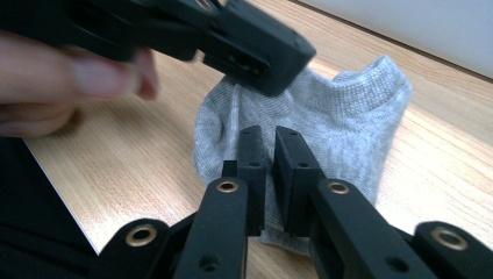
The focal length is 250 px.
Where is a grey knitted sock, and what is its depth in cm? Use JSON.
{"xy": [343, 111], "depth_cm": 9.5}
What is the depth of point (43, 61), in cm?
7.4
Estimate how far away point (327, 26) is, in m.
0.179
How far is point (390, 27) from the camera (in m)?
0.157
